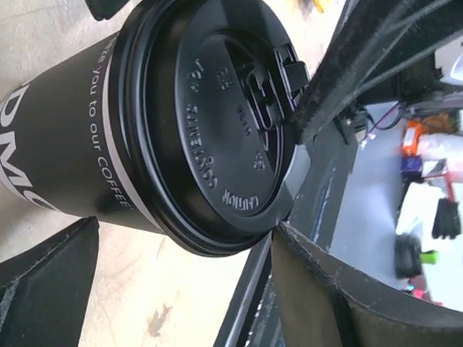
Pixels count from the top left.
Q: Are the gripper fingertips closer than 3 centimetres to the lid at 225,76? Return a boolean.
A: False
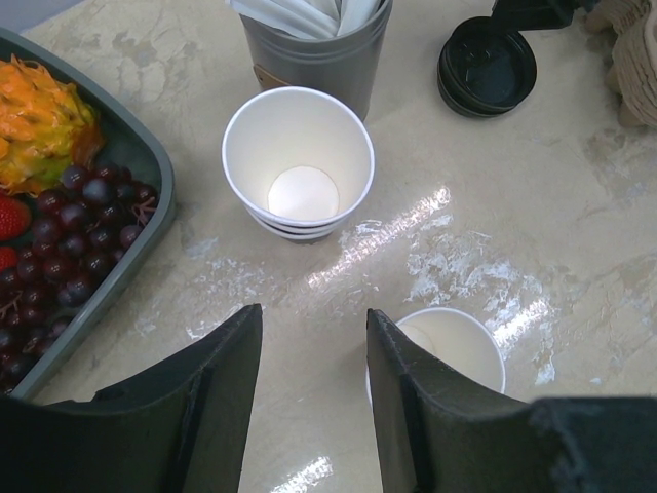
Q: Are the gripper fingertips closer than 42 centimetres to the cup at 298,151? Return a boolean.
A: True
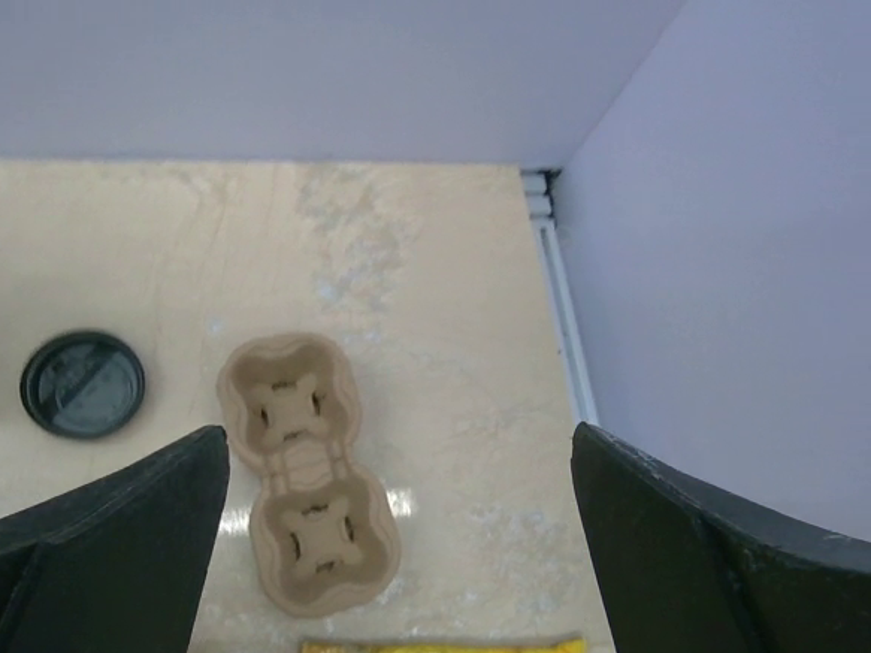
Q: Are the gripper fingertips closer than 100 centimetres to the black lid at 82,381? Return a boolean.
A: True
